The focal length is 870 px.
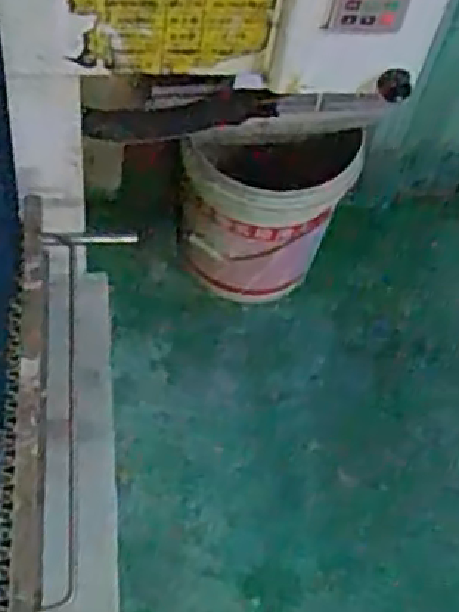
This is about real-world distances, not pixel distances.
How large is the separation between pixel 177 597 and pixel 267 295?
0.513 m

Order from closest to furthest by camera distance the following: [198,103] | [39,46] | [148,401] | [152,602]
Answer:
1. [39,46]
2. [198,103]
3. [152,602]
4. [148,401]

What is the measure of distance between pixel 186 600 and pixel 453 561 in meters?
0.414

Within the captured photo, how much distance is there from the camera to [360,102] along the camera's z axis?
1.258 m

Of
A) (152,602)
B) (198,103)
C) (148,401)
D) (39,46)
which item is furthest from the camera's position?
(148,401)

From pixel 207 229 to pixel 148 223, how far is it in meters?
0.098

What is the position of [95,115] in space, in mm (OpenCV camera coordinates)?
(-148, -208, 956)

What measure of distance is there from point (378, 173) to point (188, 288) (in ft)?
1.193

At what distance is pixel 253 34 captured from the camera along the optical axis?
0.700 meters

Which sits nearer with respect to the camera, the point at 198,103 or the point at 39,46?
the point at 39,46

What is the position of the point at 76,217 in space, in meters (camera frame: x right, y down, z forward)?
(-0.161, -0.092, 0.902)

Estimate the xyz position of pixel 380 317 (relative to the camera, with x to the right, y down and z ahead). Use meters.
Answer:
(0.249, 0.022, 1.474)

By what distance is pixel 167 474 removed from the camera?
1.335m

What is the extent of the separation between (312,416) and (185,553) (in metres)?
0.316

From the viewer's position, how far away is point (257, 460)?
1384 millimetres

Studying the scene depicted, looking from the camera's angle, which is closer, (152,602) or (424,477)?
(152,602)

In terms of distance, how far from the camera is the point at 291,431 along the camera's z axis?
1.420 metres

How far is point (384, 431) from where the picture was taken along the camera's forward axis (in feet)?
4.687

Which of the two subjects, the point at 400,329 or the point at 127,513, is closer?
the point at 127,513

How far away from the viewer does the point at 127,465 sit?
132.0cm

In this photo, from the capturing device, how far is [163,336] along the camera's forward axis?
1431 millimetres

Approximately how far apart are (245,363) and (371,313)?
0.736 feet

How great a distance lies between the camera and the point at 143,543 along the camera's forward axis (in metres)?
1.281
